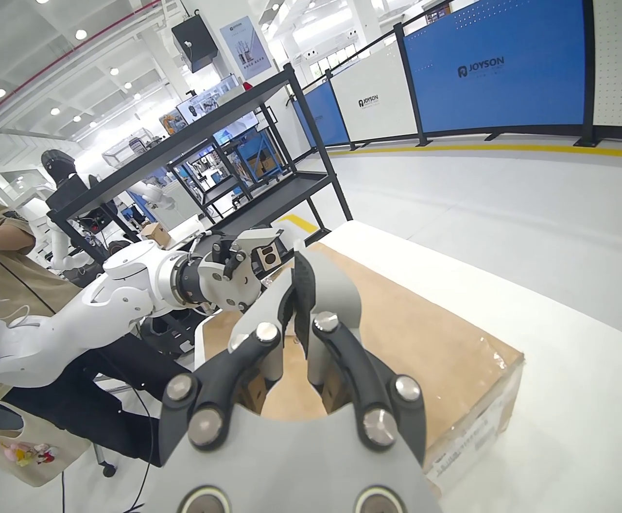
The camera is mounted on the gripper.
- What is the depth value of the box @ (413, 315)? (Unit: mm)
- 227 mm
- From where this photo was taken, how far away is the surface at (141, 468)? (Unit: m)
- 1.05 m
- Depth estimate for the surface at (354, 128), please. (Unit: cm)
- 301 cm
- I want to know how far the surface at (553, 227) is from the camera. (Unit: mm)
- 1044 mm
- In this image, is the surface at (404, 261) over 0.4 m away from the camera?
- yes
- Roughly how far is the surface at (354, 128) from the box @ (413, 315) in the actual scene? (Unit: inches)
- 130 in
